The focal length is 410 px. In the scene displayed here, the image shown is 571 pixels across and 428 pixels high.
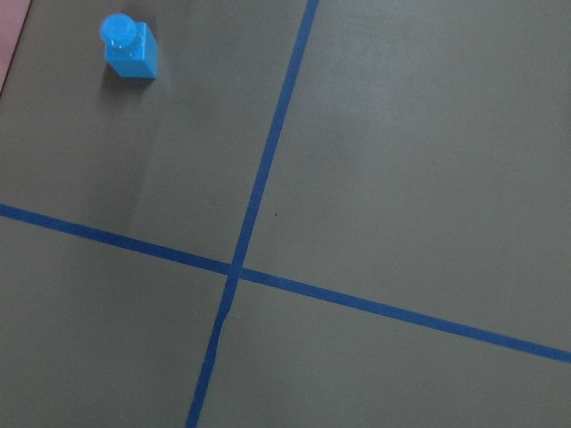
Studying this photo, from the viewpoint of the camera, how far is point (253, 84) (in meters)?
0.366

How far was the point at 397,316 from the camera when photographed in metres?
0.363

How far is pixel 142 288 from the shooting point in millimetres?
351

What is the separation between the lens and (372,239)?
0.365 metres

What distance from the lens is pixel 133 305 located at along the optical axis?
350 millimetres

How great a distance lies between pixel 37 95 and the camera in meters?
0.354

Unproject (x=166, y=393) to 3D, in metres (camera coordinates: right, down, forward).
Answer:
(-0.101, 0.153, 0.348)

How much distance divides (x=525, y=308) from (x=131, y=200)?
1.186 feet

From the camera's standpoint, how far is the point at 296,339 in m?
0.357

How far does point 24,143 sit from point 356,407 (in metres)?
0.365

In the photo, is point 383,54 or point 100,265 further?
point 383,54

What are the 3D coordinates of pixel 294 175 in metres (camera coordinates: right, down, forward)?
(0.007, -0.033, 0.364)

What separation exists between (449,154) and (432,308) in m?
0.139

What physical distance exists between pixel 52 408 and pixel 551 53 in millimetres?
545

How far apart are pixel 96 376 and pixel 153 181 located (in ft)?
0.561

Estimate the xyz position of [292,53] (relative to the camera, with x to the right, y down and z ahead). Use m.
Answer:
(0.005, -0.142, 0.370)

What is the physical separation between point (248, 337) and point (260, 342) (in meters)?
0.012

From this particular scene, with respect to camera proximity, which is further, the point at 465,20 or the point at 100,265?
the point at 465,20

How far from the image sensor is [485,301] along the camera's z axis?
369 millimetres

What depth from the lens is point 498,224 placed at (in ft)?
1.223
